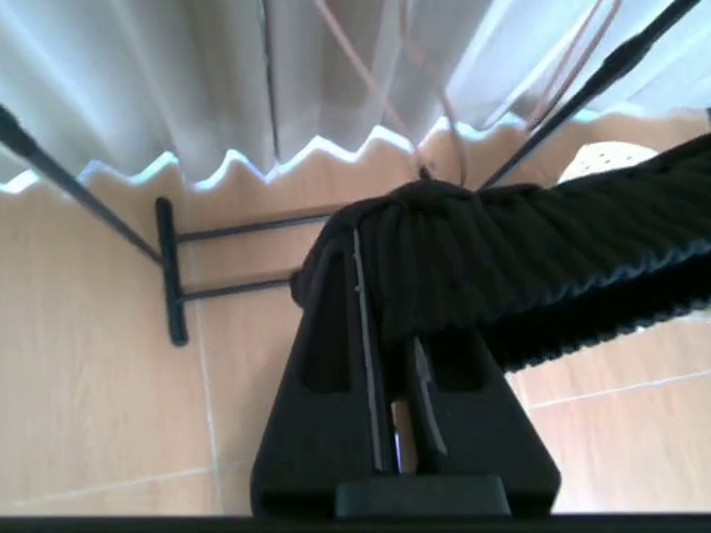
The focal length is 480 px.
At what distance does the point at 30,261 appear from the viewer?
4.185 feet

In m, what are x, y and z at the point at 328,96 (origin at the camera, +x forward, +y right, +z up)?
(1.179, -0.068, 0.413)

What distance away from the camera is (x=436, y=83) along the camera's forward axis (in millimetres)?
1150

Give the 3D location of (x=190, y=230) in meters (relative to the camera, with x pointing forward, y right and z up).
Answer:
(1.349, -0.466, 0.102)

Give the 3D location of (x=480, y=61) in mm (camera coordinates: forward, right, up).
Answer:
(1196, 305, 503)

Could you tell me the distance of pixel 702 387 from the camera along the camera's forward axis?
1.429m

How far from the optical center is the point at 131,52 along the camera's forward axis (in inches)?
33.30

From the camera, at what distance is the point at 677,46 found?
3.954 feet

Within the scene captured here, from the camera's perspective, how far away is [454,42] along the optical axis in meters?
1.014

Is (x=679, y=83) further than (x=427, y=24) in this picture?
Yes

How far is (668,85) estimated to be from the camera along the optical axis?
1.420 metres

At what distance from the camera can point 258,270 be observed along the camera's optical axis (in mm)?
1346

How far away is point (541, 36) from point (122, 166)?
1.079 metres

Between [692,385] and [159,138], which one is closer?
[159,138]

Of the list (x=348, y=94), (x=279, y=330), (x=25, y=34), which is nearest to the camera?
(x=25, y=34)

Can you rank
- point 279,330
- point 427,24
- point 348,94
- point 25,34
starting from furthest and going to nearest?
point 279,330
point 348,94
point 427,24
point 25,34

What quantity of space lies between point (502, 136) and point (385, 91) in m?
0.494

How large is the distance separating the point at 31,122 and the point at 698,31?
1540 millimetres

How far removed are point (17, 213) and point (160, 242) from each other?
1.369 ft

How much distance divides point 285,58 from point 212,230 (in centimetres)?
57.5

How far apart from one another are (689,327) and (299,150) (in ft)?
4.157

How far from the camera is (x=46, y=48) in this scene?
813 millimetres

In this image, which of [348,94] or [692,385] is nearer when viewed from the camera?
[348,94]
